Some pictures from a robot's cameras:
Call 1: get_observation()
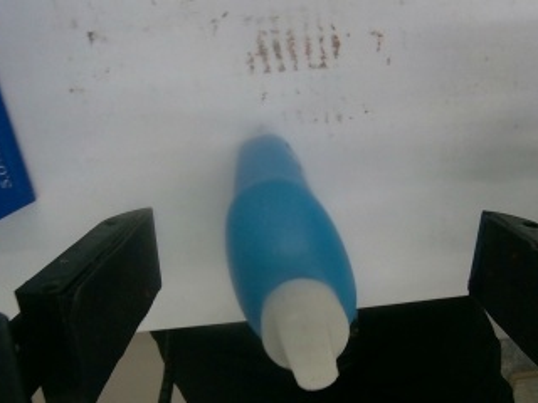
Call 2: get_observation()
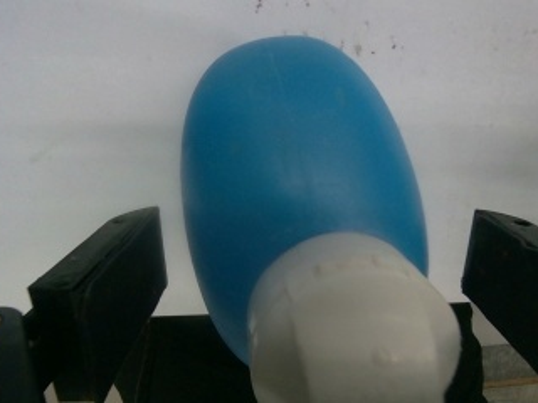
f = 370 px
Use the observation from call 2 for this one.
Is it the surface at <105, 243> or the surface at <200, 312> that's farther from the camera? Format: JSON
{"answer": "surface at <200, 312>"}
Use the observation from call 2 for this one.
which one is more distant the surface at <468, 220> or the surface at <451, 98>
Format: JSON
{"answer": "surface at <468, 220>"}
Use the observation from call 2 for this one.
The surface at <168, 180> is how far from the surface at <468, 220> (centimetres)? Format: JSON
{"answer_cm": 23}
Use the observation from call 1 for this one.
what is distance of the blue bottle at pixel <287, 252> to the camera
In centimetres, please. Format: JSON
{"answer_cm": 16}
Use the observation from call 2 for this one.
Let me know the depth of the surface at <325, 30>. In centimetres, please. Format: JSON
{"answer_cm": 22}
